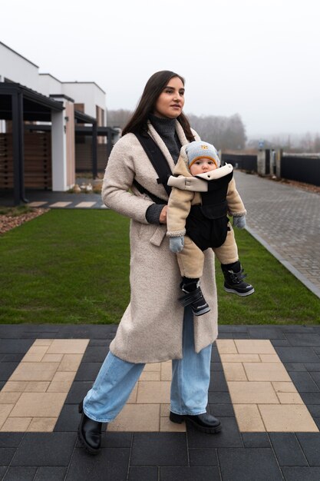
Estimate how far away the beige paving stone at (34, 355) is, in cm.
446.9
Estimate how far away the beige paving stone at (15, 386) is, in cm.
386.9
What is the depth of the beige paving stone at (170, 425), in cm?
332.2
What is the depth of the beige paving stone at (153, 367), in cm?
421.1
